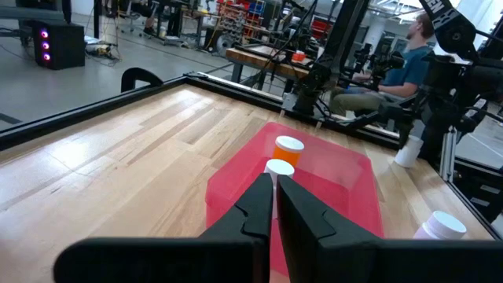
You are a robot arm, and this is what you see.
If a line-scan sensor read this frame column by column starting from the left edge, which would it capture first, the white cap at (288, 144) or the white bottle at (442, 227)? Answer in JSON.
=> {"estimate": "the white cap"}
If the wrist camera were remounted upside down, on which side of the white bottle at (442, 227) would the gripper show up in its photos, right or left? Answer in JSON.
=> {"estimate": "right"}
